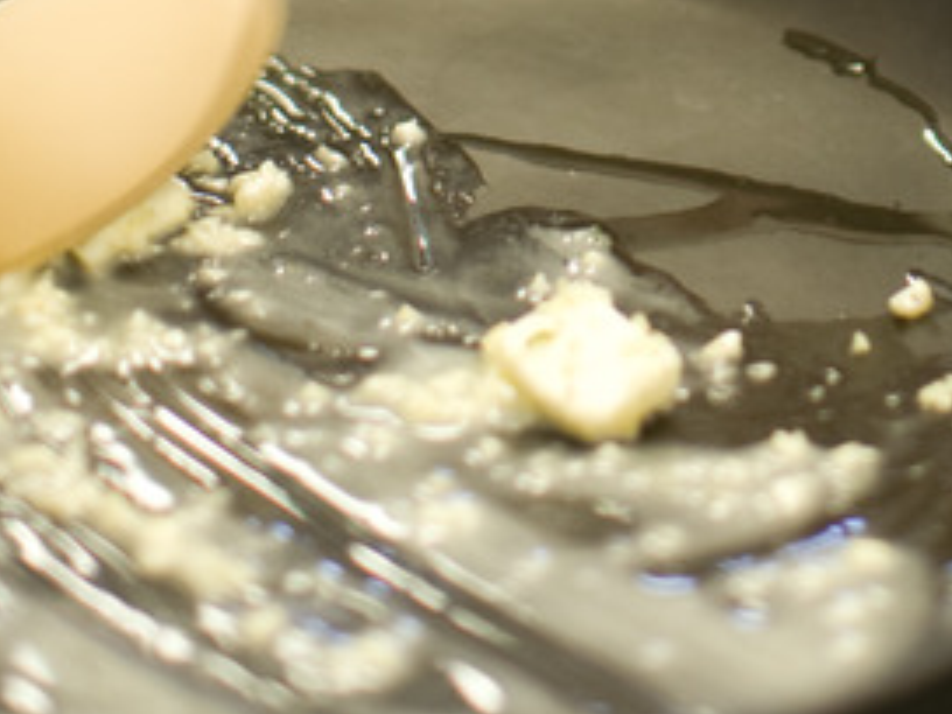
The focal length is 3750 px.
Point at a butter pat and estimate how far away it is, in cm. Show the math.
Pixel: (586, 365)
Edge pixels: (488, 330), (673, 397)
Size in pixels = √((673 − 488)² + (397 − 330)²) = 197 px
Actual size ≈ 3.4 cm
Depth = focal length × actual size ÷ size in pixels = 3750 × 3.4 ÷ 197 = 64.7 cm
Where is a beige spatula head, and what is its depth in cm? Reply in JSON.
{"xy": [78, 92], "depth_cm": 67.0}
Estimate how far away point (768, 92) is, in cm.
74.5
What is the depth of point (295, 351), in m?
0.662
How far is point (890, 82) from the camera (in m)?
0.750
